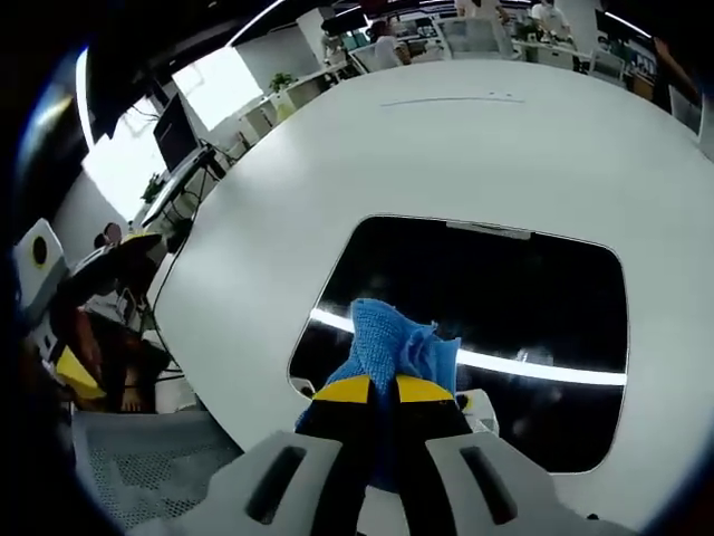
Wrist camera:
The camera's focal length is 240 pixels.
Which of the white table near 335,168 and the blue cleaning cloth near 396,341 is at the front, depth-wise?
the blue cleaning cloth
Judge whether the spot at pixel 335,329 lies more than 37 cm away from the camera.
no
